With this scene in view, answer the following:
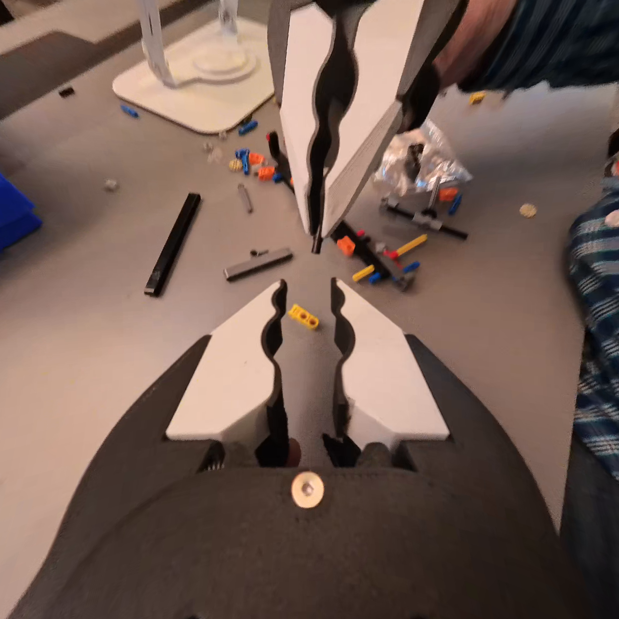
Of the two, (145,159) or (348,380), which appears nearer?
(348,380)

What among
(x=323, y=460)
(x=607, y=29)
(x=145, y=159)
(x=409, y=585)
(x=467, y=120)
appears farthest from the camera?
(x=467, y=120)

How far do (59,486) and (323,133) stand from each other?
238 millimetres

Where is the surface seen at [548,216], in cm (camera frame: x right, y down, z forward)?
(21.7, -8.4, 23.5)

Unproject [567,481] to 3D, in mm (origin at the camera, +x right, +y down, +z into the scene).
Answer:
(170, 113, 171)

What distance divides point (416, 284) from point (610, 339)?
0.392 feet

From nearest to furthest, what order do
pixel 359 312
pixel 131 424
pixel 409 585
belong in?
pixel 409 585 → pixel 131 424 → pixel 359 312

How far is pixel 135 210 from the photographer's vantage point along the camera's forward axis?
0.748 feet

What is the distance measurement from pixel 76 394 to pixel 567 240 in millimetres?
392

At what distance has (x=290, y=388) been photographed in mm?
170

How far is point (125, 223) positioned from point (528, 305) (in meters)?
0.333

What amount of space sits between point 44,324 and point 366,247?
0.241 metres

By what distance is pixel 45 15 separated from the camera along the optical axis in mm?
372

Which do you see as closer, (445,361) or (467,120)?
(445,361)

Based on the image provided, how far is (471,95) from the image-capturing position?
313 mm

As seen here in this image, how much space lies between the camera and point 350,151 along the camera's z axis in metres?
0.118

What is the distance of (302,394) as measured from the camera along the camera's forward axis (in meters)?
0.169

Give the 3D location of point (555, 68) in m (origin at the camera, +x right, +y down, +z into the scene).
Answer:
(0.188, -0.184, 0.198)

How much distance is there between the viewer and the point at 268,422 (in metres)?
0.072

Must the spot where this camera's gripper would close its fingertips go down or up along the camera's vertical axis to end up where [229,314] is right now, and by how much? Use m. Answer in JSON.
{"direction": "down", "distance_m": 0.019}

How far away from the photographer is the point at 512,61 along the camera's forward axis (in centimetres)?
18.6

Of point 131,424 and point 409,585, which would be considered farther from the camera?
point 131,424

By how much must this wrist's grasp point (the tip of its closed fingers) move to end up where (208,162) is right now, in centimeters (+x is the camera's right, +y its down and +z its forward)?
(-9.9, -12.9, 10.4)

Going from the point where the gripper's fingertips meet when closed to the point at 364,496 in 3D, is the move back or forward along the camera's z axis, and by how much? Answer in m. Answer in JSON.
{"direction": "back", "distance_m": 0.104}

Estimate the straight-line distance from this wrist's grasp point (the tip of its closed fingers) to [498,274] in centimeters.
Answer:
16.3

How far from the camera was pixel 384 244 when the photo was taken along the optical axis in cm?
21.2

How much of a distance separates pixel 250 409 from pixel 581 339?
0.244m
